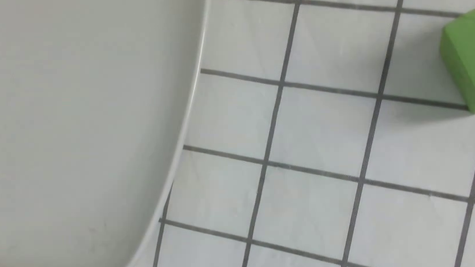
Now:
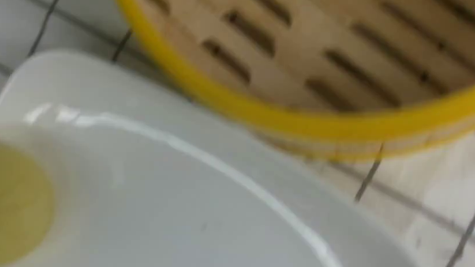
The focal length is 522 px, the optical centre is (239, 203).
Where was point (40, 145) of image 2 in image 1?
out of view
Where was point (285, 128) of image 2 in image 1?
out of view
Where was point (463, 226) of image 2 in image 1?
out of view
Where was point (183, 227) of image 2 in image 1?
out of view
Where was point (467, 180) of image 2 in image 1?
out of view
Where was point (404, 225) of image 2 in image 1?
out of view
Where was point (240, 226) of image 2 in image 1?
out of view
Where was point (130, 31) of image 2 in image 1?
out of view
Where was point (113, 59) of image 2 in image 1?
out of view
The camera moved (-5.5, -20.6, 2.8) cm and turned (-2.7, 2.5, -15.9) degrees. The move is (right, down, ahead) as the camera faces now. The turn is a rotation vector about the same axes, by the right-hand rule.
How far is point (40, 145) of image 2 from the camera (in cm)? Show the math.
Same point in image 1: out of view, so can't triangulate
Estimated depth ≈ 27.4 cm
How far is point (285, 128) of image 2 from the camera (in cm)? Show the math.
Same point in image 1: out of view, so can't triangulate
Estimated depth ≈ 19.3 cm
